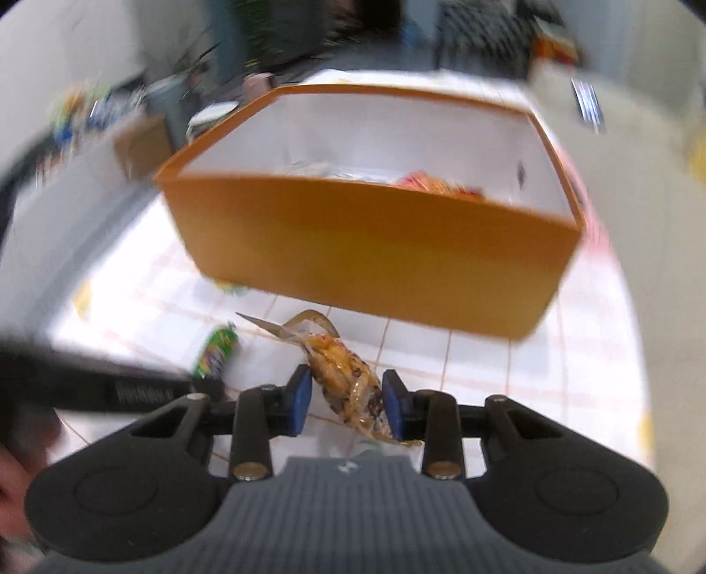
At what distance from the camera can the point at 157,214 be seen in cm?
36.2

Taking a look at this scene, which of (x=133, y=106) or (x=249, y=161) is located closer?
(x=249, y=161)

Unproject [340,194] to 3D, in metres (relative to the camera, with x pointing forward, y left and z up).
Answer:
(0.162, 0.004, 0.053)

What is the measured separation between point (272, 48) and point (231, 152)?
2896mm

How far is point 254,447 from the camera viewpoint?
0.065 meters

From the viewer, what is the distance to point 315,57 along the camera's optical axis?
9.657ft

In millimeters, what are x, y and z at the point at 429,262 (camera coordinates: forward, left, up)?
(179, -44, 20)

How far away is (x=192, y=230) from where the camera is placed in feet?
0.732

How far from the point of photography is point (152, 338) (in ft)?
0.796

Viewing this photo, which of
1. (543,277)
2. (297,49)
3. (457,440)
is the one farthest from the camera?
(297,49)

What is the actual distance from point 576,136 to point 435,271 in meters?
0.583

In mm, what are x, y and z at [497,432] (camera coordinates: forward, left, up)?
(71, -36, -33)

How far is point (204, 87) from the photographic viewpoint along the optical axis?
200.9cm

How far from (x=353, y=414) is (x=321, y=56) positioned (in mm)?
3986

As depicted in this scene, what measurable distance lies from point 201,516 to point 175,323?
0.243 m

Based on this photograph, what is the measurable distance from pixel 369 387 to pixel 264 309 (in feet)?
0.478

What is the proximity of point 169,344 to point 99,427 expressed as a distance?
0.095m

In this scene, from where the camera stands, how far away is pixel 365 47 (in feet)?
10.971

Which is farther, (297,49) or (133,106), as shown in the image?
(297,49)

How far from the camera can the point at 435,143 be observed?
1.052 feet

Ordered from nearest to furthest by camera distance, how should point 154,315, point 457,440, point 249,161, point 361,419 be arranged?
point 457,440 < point 361,419 < point 154,315 < point 249,161

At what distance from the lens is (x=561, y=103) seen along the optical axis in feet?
2.030
